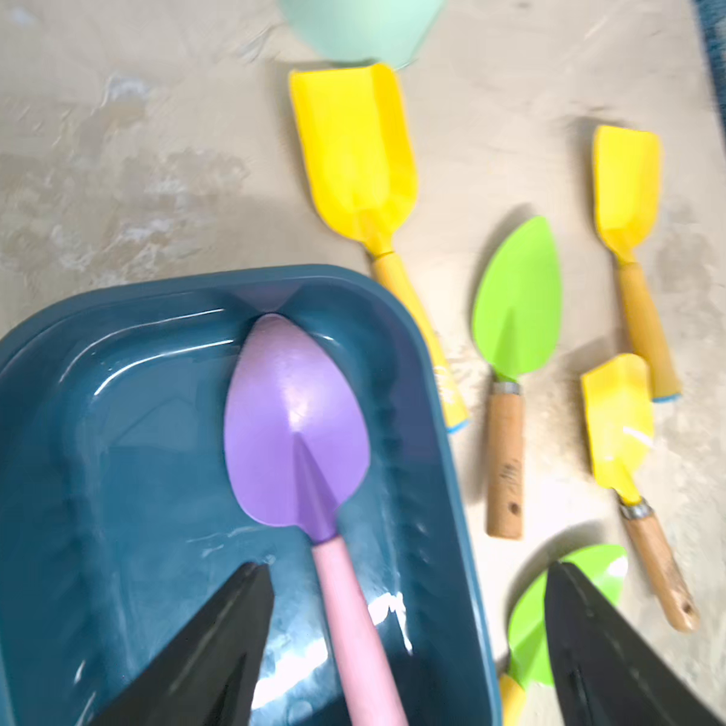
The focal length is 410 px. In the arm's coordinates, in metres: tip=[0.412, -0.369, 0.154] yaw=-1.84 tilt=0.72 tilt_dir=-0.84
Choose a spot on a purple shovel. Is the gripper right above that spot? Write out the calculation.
Purple shovel: pixel (295, 426)
Going straight down, the gripper lands at: (306, 486)
Gap right in the picture ≈ -0.007 m
Gap up in the picture ≈ 0.028 m
Picture right, in the arm's axes = (cos(yaw), sin(yaw)) = (cos(-1.84), sin(-1.84)) = (-0.266, -0.964)
Picture up, in the arm's axes = (-sin(yaw), cos(yaw)) = (0.964, -0.266)
Move = gap right · picture right + gap up · picture up = -0.007 · (-0.266, -0.964) + 0.028 · (0.964, -0.266) = (0.029, -0.001) m
Goal = tip + move = (0.412, -0.369) + (0.029, -0.001) = (0.441, -0.370) m
Length of the move = √(0.029² + (-0.001)²) = 0.029 m
Lined up (within 0.02 m)? 0.029 ≥ 0.02, so no
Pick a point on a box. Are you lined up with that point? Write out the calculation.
Box: pixel (13, 402)
Going straight down, the gripper lands at: (306, 486)
Gap right in the picture ≈ -0.104 m
Gap up in the picture ≈ 0.040 m
Picture right, in the arm's axes = (cos(yaw), sin(yaw)) = (cos(-1.84), sin(-1.84)) = (-0.266, -0.964)
Picture up, in the arm's axes = (-sin(yaw), cos(yaw)) = (0.964, -0.266)
Move = gap right · picture right + gap up · picture up = -0.104 · (-0.266, -0.964) + 0.040 · (0.964, -0.266) = (0.066, 0.090) m
Goal = tip + move = (0.412, -0.369) + (0.066, 0.090) = (0.478, -0.279) m
Length of the move = √(0.066² + 0.090²) = 0.112 m
Lined up (within 0.02 m)? 0.112 ≥ 0.02, so no
